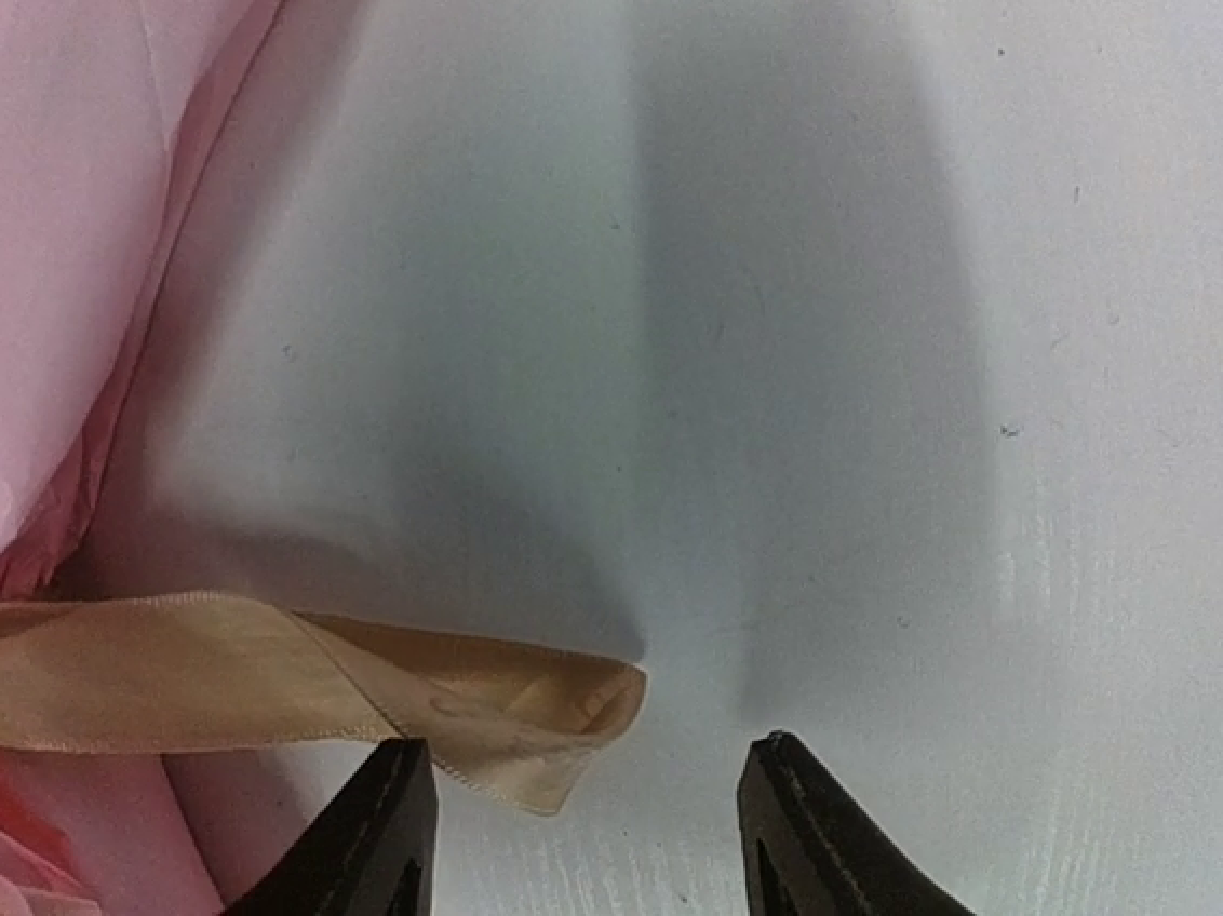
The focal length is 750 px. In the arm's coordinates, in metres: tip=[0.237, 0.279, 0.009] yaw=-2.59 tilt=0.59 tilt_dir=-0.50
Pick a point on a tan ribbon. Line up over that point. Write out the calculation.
Tan ribbon: at (191, 672)
Going straight down, the gripper lands at: (628, 732)
Error right in the picture: about -0.068 m
Error up in the picture: about 0.006 m
Picture right, in the arm's axes = (cos(yaw), sin(yaw)) = (cos(-2.59), sin(-2.59)) = (-0.852, -0.524)
Picture up, in the arm's axes = (-sin(yaw), cos(yaw)) = (0.524, -0.852)
Move = error right * picture right + error up * picture up = -0.068 * (-0.852, -0.524) + 0.006 * (0.524, -0.852) = (0.061, 0.031) m
Goal = tip + move = (0.237, 0.279) + (0.061, 0.031) = (0.298, 0.310) m
Distance to move = sqrt(0.061^2 + 0.031^2) = 0.068 m
Lined up before moving (within 0.02 m)? 0.068 >= 0.02, so no
